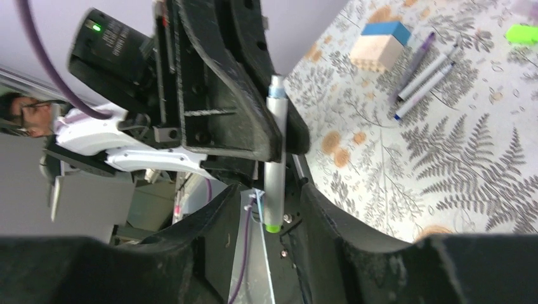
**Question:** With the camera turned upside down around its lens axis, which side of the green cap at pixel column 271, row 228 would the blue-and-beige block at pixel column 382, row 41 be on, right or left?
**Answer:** left

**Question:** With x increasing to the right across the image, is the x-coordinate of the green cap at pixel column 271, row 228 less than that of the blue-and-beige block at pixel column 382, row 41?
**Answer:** yes

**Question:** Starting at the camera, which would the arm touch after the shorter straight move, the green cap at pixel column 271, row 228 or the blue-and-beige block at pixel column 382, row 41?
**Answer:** the green cap

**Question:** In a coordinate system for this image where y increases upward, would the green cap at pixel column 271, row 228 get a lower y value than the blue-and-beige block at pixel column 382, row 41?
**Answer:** yes

